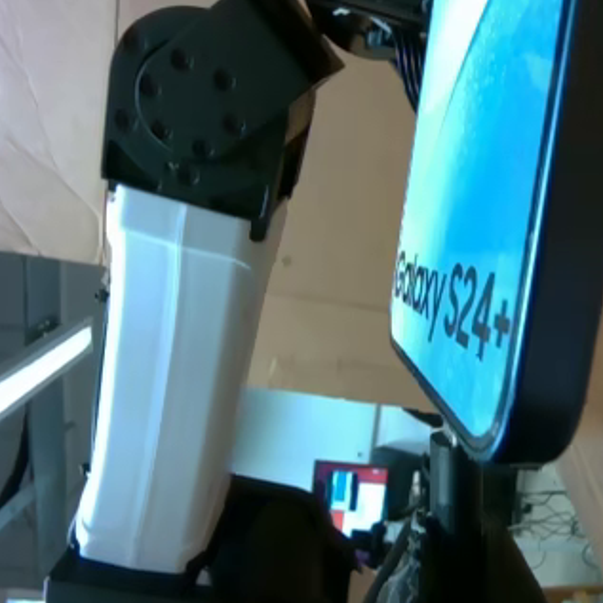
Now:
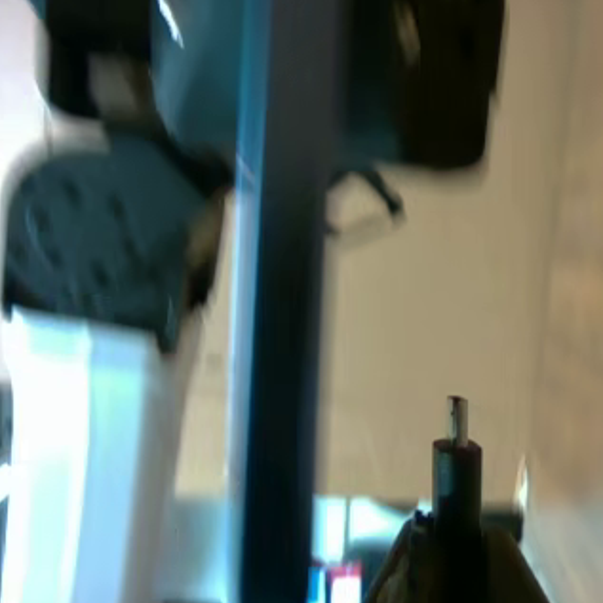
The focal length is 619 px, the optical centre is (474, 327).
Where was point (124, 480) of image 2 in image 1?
[206, 351]
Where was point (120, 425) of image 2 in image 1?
[206, 298]
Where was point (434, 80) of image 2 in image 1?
moved
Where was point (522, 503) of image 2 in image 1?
hidden
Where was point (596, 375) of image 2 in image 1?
out of view
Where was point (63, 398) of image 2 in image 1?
[155, 266]
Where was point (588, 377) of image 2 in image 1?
out of view
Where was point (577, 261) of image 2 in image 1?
out of view
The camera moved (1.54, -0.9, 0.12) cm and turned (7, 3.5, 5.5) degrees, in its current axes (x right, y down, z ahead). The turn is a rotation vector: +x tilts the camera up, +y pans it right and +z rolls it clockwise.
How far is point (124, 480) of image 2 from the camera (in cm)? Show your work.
Same point in image 1: (206, 351)
Lens distortion: small
With the camera's turn undone = (206, 351) rotated by (-7, -3.5, -5.5) degrees = (163, 458)
Disparity in x = 163 − 124 = 39 px
Pixels from centre = 163 − 474 = -311 px
Depth = (focal length × move right − pixels from centre × move ahead) / disparity = (619 × 1.54 − (-311) × 0.12) / 39 = (953.26 − (-37.32)) / 39 = 990.58 / 39 = 25.4 cm
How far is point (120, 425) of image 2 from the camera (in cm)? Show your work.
Same point in image 1: (206, 298)
Lens distortion: small
With the camera's turn undone = (206, 298) rotated by (-7, -3.5, -5.5) degrees = (161, 403)
Disparity in x = 161 − 120 = 41 px
Pixels from centre = 161 − 474 = -313 px
Depth = (focal length × move right − pixels from centre × move ahead) / disparity = (619 × 1.54 − (-313) × 0.12) / 41 = (953.26 − (-37.56)) / 41 = 990.82 / 41 = 24.2 cm
